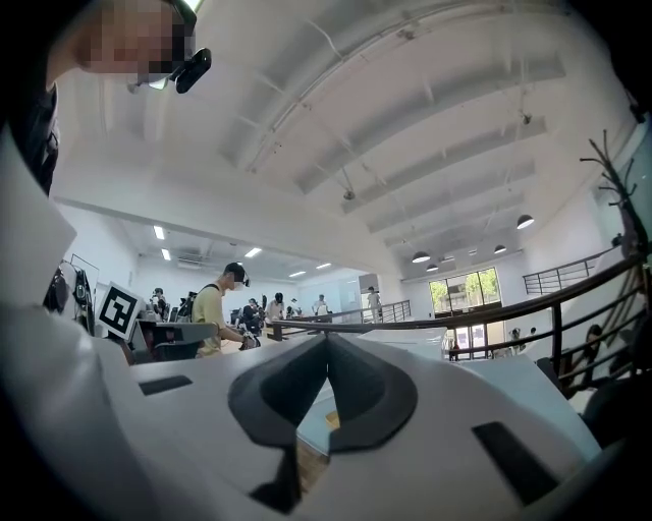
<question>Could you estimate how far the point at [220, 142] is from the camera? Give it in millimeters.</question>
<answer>Maybe 1806 millimeters.</answer>
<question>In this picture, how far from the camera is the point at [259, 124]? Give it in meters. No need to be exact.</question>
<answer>1.54 meters or so.</answer>
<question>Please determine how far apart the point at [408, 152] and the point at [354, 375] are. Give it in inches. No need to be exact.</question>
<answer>Somewhere around 143 inches.</answer>
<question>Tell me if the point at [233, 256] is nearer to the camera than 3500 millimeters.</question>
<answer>No</answer>
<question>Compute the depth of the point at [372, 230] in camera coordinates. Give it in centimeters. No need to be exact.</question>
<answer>Depth: 511 centimeters.</answer>
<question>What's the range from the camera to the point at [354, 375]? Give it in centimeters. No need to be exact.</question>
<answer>Estimated at 7 centimeters.</answer>
